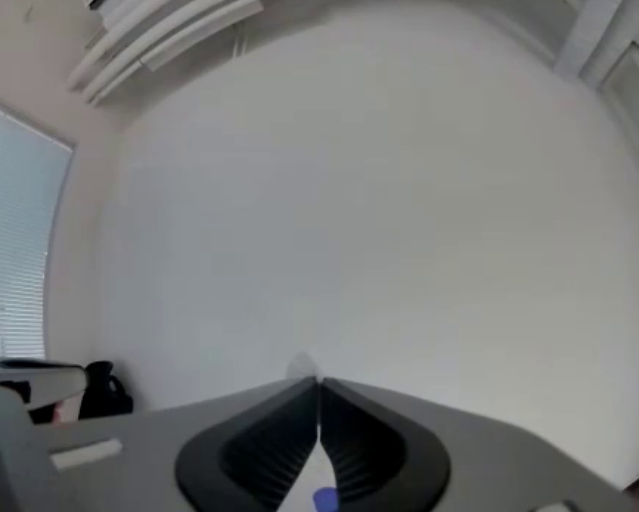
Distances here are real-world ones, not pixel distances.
Q: distance the point at x=205, y=245 and the point at x=176, y=84
Roughly is fine. Don't use digits.
A: One thousand two hundred sixty-two millimetres
Q: distance the point at x=263, y=216 and the point at x=328, y=171
Roughly is fine. Don't use digits.
A: Two hundred fifty-four millimetres
Q: distance the point at x=397, y=350 and the point at x=422, y=92
Roughly is fine. Don't use digits.
A: Eight hundred seventy-eight millimetres
Q: checking depth order, the point at x=397, y=350 or the point at x=176, y=84 nearer the camera?
A: The point at x=397, y=350
Q: distance from camera to the point at x=422, y=92? Roughly is fine. Don't use digits.
A: Six hundred seventy-six millimetres
Q: I'm checking: the point at x=263, y=216 further than 500 millimetres from the camera? (yes/no)
A: Yes
